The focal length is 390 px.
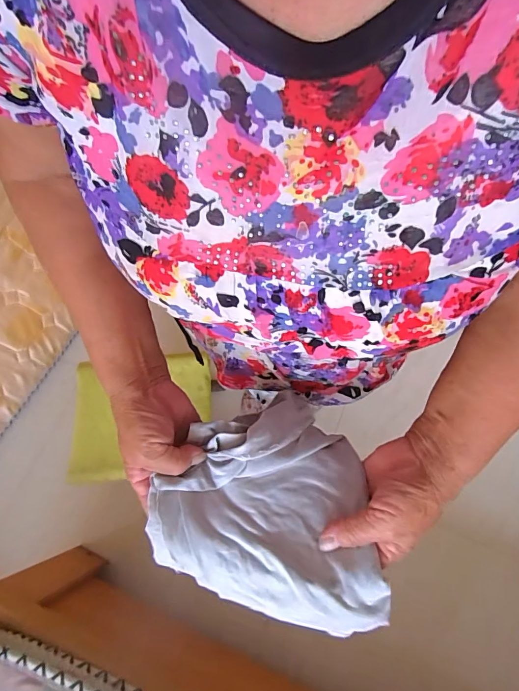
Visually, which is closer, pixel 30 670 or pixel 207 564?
pixel 207 564

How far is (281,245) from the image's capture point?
20.0cm

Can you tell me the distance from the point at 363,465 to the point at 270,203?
247 millimetres

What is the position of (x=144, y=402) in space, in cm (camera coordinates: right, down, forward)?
(-9.5, 4.6, 32.3)

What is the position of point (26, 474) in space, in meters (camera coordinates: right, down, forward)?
(-0.736, 0.408, 1.260)

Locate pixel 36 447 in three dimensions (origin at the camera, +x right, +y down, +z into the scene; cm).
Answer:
(-71.5, 32.5, 127.3)

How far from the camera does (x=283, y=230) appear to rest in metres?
0.193

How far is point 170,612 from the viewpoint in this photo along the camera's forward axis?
1.045 m

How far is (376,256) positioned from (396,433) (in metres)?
1.019

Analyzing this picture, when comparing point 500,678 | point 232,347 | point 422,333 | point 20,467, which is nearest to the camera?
point 422,333

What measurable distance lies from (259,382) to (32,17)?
318 millimetres

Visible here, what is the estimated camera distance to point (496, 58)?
129mm

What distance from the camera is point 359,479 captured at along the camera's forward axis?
333 millimetres

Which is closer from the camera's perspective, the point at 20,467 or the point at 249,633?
the point at 249,633

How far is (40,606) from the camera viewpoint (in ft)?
2.700

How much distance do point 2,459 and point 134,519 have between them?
1.597 ft

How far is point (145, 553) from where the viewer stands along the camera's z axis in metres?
1.104

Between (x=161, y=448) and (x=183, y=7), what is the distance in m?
0.274

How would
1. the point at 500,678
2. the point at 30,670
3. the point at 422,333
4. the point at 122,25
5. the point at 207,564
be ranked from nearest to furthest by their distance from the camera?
1. the point at 122,25
2. the point at 422,333
3. the point at 207,564
4. the point at 30,670
5. the point at 500,678

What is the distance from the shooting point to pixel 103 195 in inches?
8.89

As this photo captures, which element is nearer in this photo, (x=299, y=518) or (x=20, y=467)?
(x=299, y=518)

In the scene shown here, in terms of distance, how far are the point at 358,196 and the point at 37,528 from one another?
140.3cm

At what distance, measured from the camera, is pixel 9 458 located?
1.262 metres
